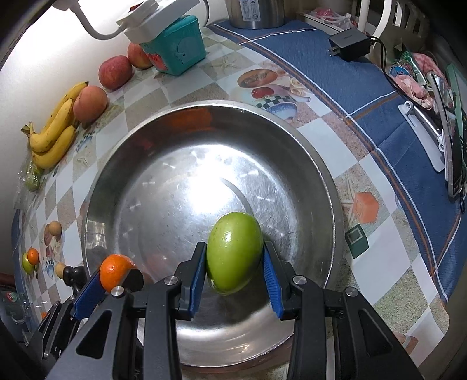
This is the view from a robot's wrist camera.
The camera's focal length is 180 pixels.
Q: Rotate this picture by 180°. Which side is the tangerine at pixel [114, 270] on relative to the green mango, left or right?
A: right
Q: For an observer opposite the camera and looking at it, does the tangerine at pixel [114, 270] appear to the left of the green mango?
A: no
